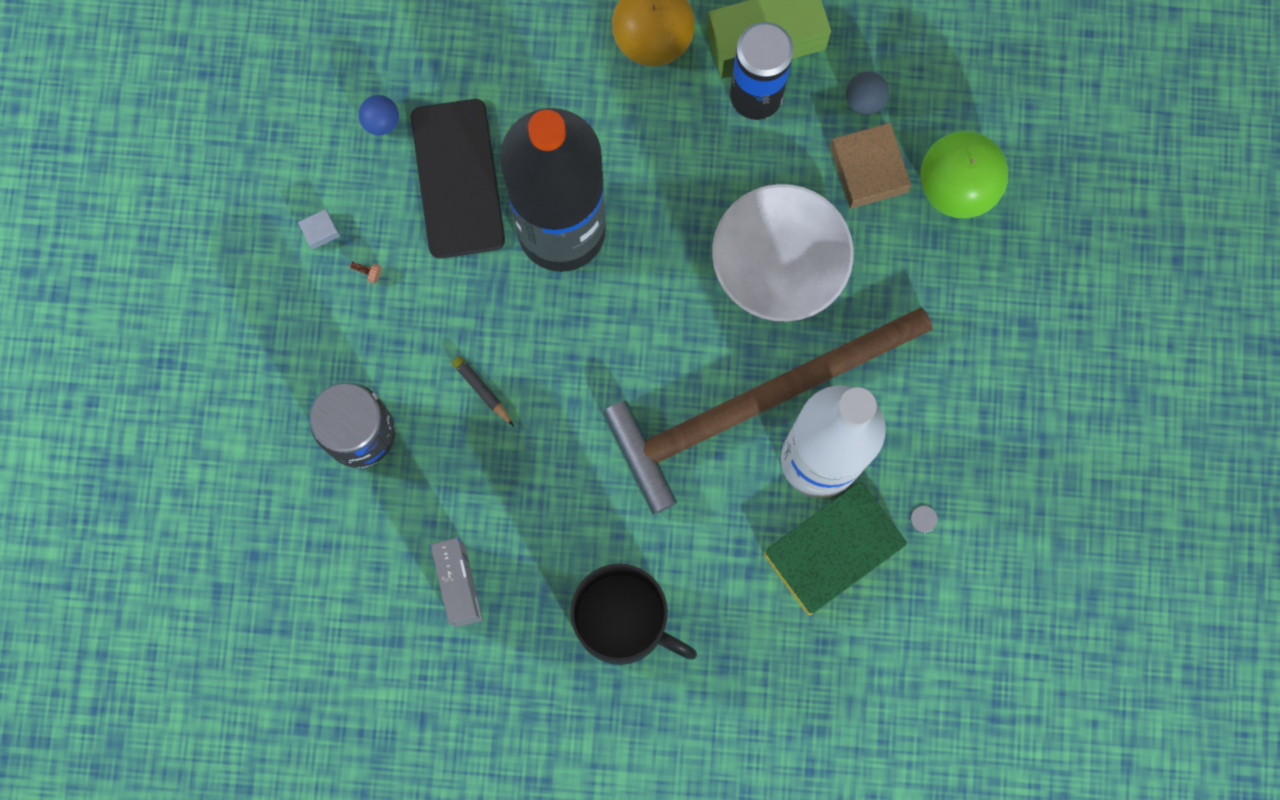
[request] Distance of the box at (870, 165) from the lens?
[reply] I'd estimate 1.78m.
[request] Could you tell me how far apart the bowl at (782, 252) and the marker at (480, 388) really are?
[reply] It comes to 0.33m.
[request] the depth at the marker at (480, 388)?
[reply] I'd estimate 1.75m.
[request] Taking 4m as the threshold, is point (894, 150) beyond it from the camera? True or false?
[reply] false
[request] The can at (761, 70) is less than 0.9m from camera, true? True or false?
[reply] false
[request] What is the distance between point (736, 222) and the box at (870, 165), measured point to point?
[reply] Just about 0.14m.
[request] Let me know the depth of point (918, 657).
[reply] Point (918, 657) sits about 1.72m away.
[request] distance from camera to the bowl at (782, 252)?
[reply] About 1.78m from the camera.
